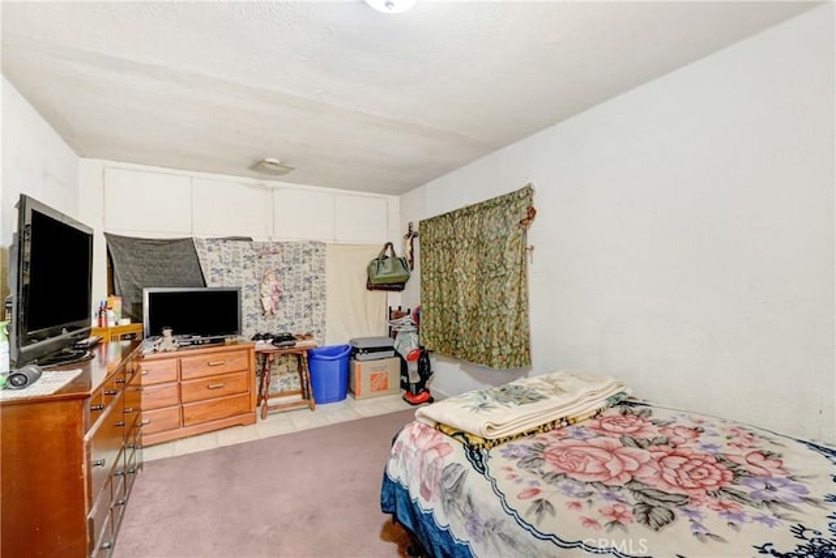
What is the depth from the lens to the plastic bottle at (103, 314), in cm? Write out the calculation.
Edges: (102, 300), (102, 327)
Real size across the line of sight ~ 21.0 cm
Size in pixels = 327 - 300 = 27 px
Focal length ~ 370 px
Depth = focal length * real size / size in pixels = 370 * 21.0 / 27 = 287.8 cm
